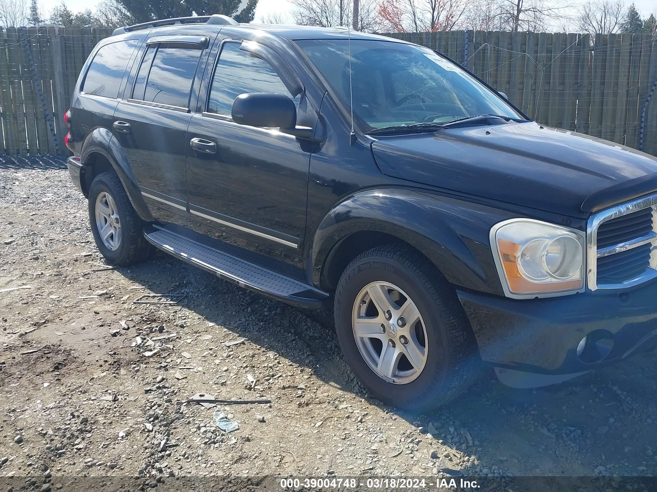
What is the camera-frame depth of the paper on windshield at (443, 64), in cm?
447.3
